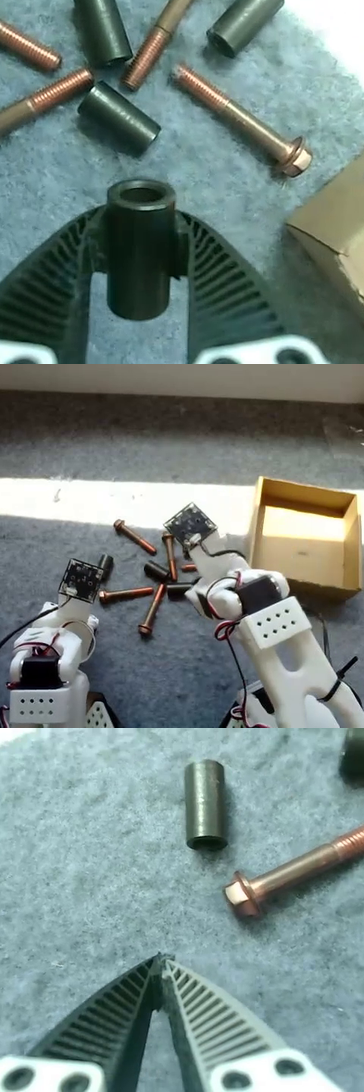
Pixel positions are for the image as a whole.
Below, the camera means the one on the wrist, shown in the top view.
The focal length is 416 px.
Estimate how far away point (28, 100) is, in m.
0.18
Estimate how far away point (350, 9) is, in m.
0.20
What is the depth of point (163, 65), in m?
0.19
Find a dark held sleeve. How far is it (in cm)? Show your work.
Pixel: (141, 257)
Opposite edges: (142, 178), (147, 319)
Size in pixels = √((147 − 142)² + (319 − 178)²) = 141 px
Real size ≈ 3.9 cm
Distance = focal length × real size ÷ size in pixels = 416 × 3.9 ÷ 141 = 11.5 cm
